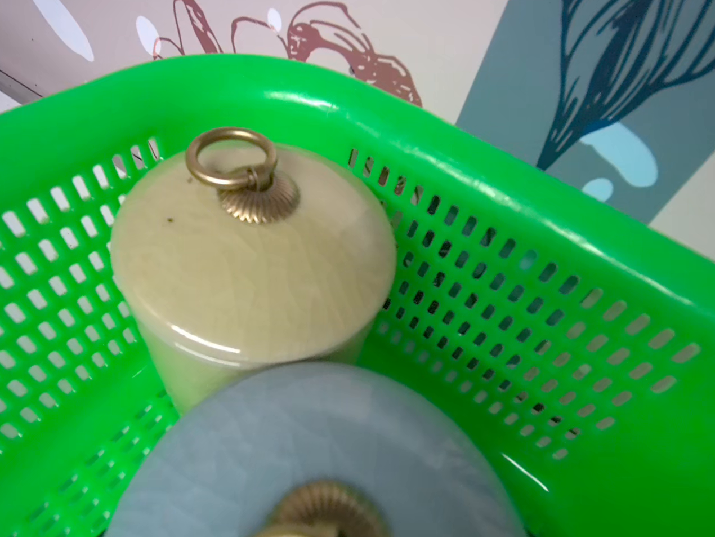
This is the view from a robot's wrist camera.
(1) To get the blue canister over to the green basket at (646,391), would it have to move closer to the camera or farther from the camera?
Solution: Farther
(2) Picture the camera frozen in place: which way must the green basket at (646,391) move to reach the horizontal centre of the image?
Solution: Left
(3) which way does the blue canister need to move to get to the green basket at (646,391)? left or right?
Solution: Right
